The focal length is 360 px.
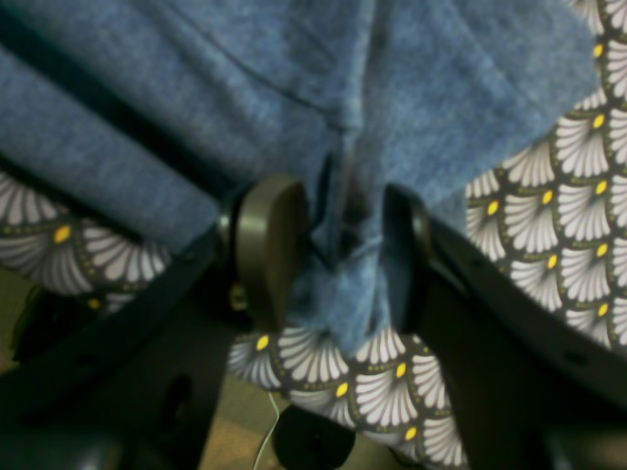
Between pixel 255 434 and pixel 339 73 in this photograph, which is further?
pixel 255 434

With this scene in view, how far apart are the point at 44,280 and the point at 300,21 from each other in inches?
4.76

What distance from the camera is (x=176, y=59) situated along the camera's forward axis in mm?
117

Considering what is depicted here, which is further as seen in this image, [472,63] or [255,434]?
[255,434]

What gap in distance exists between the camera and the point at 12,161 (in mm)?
120

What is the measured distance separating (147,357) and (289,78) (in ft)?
0.304

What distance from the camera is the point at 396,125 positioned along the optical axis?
12.1 cm

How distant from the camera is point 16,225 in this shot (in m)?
0.124

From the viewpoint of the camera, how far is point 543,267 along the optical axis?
0.513ft

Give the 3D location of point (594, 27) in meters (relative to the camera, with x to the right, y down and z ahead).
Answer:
(0.120, -0.089, 0.144)

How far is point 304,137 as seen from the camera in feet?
0.394

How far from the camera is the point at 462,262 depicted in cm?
7.8

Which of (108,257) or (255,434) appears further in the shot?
(255,434)

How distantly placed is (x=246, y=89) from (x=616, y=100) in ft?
0.527

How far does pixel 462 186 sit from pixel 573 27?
0.201 feet

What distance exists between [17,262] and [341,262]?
109mm

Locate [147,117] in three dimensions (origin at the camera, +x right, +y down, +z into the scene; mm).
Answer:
(-54, -39, 121)

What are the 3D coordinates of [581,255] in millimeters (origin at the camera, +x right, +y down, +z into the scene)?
(125, 10, 158)

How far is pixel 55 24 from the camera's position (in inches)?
4.48

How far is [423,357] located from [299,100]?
117 mm

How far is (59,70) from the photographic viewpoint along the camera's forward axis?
11.9 centimetres
